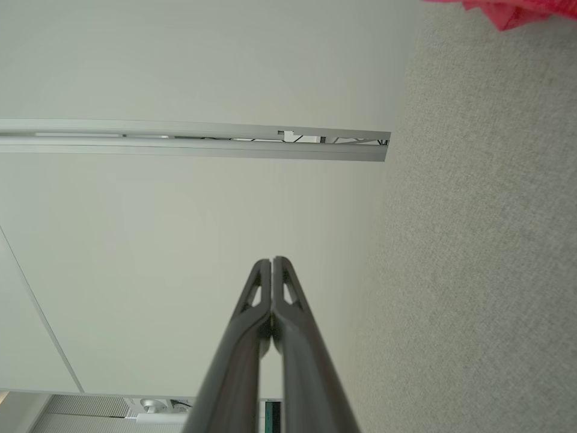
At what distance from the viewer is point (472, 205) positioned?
21.1 cm

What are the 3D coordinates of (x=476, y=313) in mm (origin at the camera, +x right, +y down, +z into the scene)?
(123, 63, 196)

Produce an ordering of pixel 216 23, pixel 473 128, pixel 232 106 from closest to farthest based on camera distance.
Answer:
pixel 473 128 < pixel 216 23 < pixel 232 106

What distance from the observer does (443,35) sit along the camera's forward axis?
0.273 metres

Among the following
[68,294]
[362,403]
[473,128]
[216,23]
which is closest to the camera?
[473,128]

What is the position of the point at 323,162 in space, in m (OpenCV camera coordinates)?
(0.080, -0.128, 0.720)

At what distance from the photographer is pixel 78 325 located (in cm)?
92.7

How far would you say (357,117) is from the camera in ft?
2.241

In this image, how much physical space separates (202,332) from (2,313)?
2.169ft

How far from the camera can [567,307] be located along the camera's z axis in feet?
0.459

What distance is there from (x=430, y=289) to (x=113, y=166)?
2.401ft

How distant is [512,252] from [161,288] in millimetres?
889

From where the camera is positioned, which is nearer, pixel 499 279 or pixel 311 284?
pixel 499 279

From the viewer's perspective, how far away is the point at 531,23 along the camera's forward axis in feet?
0.575

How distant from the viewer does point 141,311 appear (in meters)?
0.907

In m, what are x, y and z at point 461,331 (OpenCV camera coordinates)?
(0.121, 0.081, 0.208)

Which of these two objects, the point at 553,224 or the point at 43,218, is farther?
the point at 43,218

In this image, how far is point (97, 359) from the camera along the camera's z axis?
1.001 metres

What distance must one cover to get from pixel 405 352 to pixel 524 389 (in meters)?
0.133

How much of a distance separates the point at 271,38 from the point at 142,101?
12.07 inches

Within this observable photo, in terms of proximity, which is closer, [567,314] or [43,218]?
[567,314]

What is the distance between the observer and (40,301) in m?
0.879

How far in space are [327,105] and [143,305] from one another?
791mm
